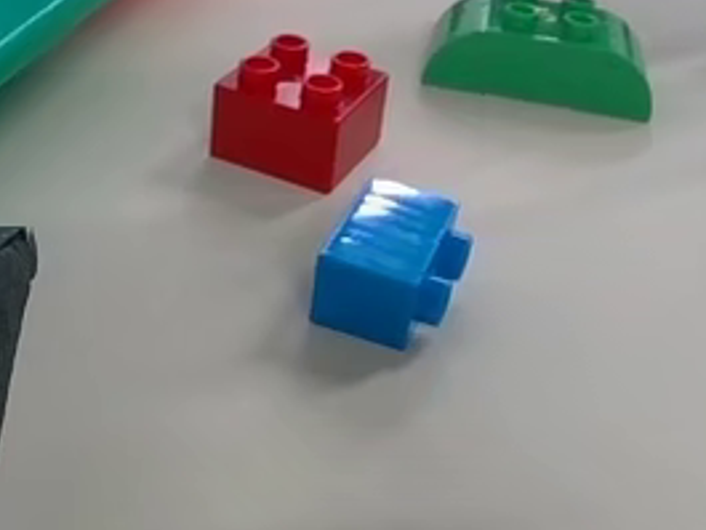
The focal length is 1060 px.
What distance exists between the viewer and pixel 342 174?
0.238m

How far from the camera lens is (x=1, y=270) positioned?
93 mm

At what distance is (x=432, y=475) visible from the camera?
0.546ft

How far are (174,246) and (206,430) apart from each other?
0.052 meters

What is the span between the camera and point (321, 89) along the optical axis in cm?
23.5

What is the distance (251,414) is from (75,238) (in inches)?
2.33

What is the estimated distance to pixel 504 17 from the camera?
282 millimetres

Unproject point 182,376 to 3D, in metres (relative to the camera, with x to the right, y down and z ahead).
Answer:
(-0.029, 0.019, 0.178)

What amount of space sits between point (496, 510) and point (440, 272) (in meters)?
0.055

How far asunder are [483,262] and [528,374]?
34 millimetres

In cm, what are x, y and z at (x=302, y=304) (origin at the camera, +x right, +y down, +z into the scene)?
(-1.0, 0.7, 19.9)

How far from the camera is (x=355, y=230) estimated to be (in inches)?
7.73

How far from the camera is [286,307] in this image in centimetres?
19.8

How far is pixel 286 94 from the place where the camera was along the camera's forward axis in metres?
0.236

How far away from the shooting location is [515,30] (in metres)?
0.281

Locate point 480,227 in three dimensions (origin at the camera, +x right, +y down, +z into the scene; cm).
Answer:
(2.8, -0.8, 22.9)
